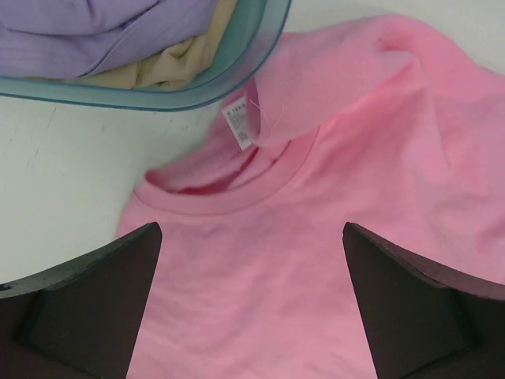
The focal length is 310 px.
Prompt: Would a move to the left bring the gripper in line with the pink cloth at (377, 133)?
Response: no

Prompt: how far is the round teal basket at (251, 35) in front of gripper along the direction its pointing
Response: 11.5 centimeters

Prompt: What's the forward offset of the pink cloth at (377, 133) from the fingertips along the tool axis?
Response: 11.2 centimeters

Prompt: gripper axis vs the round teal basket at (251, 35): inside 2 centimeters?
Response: no

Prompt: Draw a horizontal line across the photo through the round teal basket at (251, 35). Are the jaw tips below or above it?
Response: below

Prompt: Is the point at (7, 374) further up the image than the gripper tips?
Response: no

